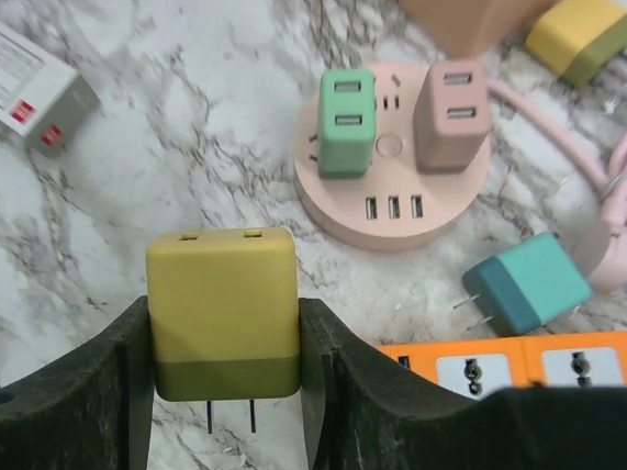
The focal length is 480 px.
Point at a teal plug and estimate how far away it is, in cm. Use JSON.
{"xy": [525, 281], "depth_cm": 24.0}
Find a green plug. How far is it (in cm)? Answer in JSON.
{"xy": [348, 123], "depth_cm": 22.3}
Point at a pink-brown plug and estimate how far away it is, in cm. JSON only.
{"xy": [450, 114], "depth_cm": 21.8}
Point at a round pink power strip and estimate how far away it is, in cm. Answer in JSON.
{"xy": [354, 213], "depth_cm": 25.8}
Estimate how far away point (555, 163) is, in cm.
28.0
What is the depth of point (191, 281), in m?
0.121
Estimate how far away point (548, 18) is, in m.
0.278
